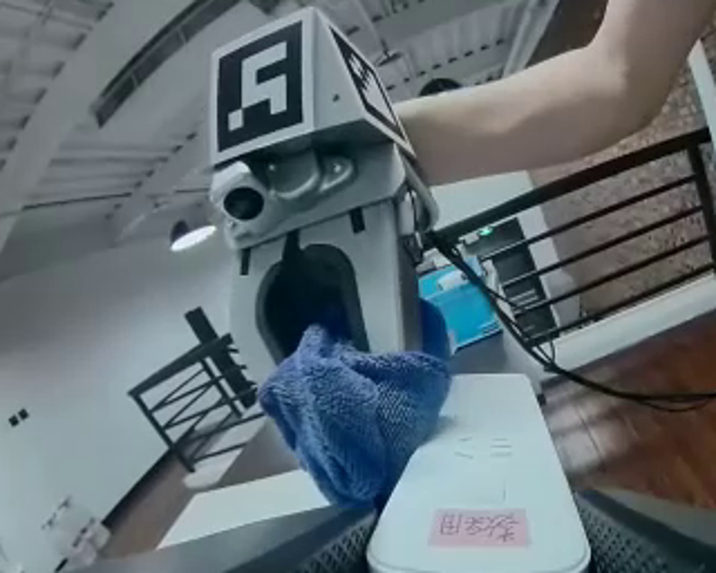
Guess how far the power strip is from the lens.
76 mm
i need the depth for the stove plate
I don't see a stove plate.
I'm checking: point [247, 189] further than 80 mm from the camera?
Yes
